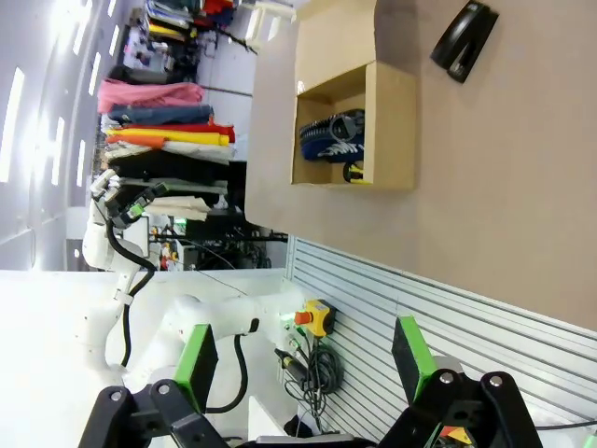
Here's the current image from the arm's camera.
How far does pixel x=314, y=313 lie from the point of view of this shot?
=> Its depth is about 886 mm.
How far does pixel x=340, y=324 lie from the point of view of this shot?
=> Its depth is about 871 mm.
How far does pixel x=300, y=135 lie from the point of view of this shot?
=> Its depth is about 592 mm.
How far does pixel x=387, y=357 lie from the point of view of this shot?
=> Its depth is about 711 mm.
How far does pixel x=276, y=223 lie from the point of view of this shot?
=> Its depth is about 900 mm.
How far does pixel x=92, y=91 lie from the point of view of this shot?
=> Its depth is about 4891 mm.
